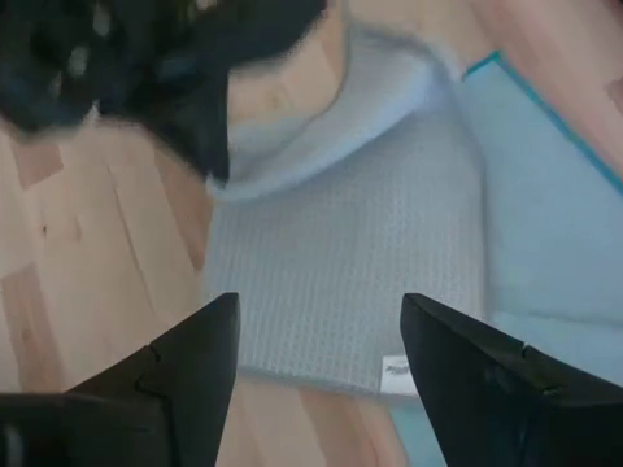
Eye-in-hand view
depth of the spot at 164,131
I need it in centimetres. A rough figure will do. 23 cm
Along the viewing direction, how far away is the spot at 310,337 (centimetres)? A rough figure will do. 32 cm
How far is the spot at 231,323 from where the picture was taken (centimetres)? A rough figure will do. 9 cm
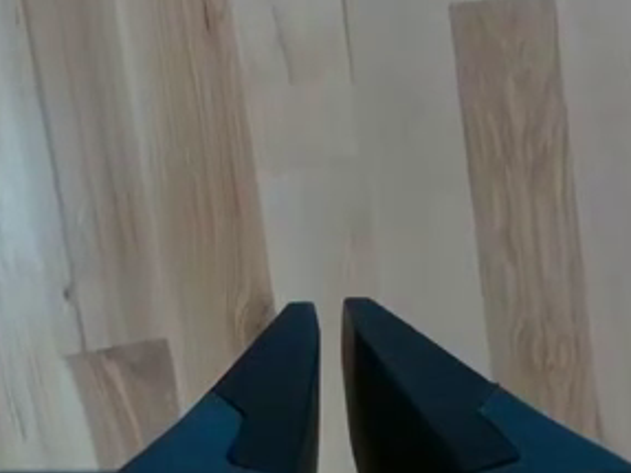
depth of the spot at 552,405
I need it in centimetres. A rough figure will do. 32 cm
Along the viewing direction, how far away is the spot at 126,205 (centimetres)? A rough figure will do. 27 cm
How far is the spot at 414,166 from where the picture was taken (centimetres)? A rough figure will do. 29 cm
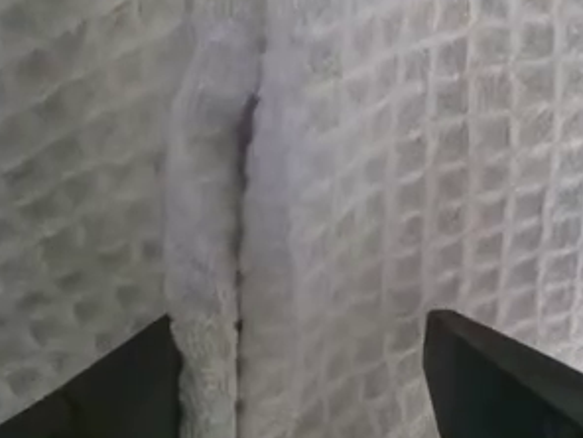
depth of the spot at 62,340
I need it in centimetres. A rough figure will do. 11 cm
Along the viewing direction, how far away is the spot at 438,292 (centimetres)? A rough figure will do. 12 cm
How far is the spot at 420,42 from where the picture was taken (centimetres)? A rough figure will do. 10 cm
